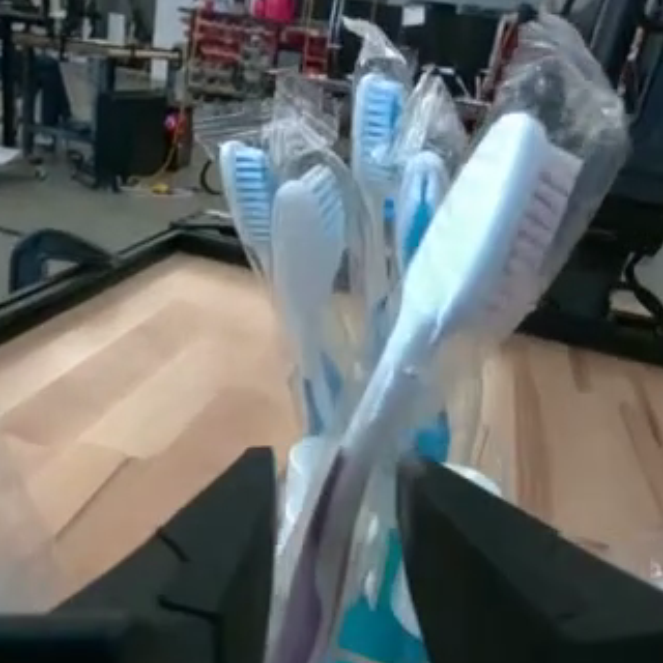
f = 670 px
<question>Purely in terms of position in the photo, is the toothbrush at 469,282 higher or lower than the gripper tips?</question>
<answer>Higher.</answer>
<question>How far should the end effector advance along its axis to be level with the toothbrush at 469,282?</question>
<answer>Around 0.012m.</answer>
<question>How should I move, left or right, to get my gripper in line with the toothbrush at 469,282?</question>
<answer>Right.</answer>
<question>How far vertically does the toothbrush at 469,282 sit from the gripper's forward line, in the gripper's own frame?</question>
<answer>Up by 0.030m.</answer>
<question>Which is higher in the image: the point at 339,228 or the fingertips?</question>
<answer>The point at 339,228.</answer>
